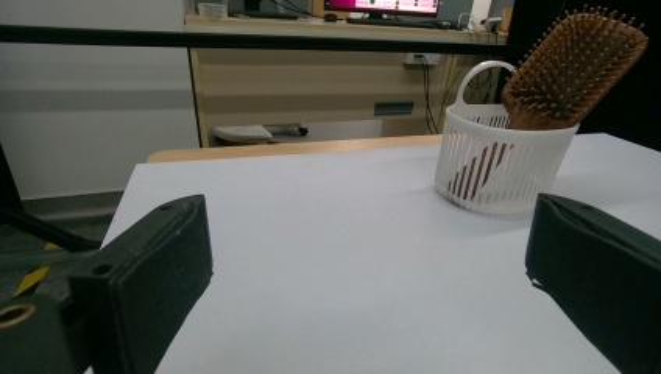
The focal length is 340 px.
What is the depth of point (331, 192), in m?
0.377
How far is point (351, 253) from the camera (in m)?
0.286
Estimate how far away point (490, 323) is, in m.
0.228
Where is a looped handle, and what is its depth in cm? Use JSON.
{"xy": [485, 66], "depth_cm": 36.3}
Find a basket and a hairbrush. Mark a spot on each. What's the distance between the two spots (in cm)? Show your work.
Basket: at (499, 162), depth: about 32.4 cm
Hairbrush: at (591, 49), depth: about 32.5 cm
Gap in the image plane: about 14.3 cm
Depth gap = 32.5 - 32.4 = 0.1 cm
Distance = sqrt(gap in the image plane^2 + depth gap^2) = sqrt(14.3^2 + 0.1^2) = 14.3 cm
